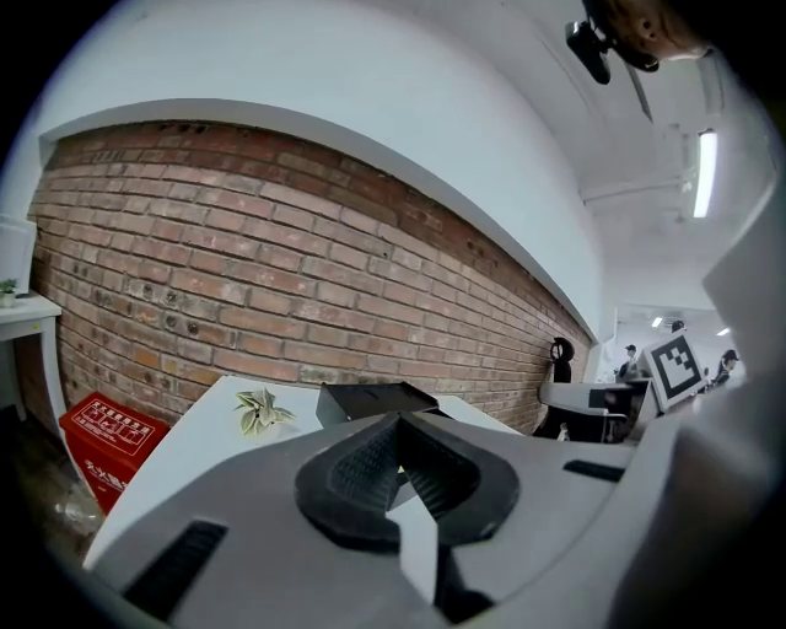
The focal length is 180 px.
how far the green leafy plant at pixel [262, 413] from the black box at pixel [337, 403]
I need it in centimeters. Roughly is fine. 12 cm
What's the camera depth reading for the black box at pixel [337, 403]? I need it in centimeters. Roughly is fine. Around 30 cm.
